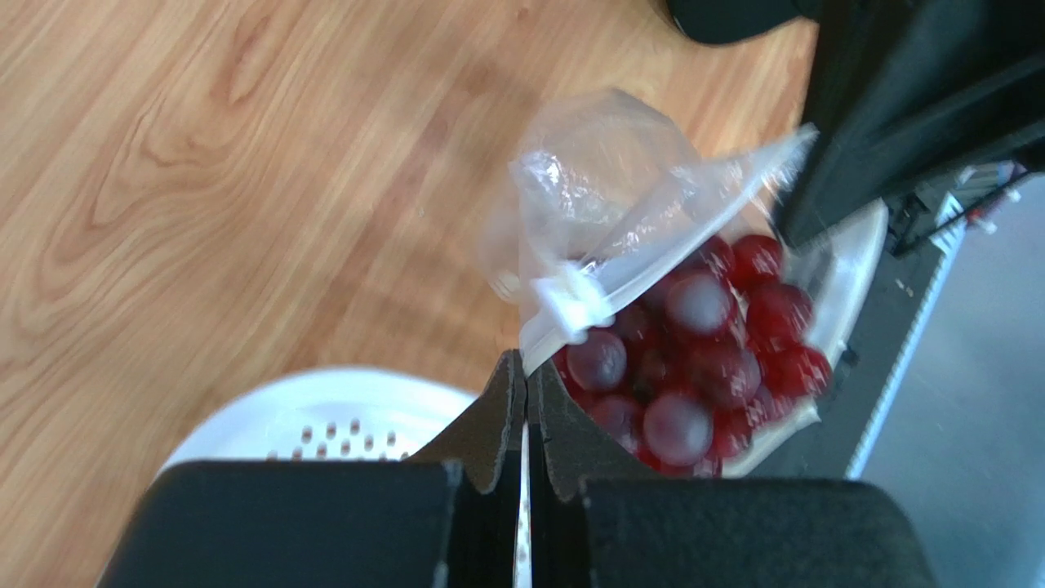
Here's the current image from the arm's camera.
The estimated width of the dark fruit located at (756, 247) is 0.7 inches.
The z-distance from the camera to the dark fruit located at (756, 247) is 7.3 inches.
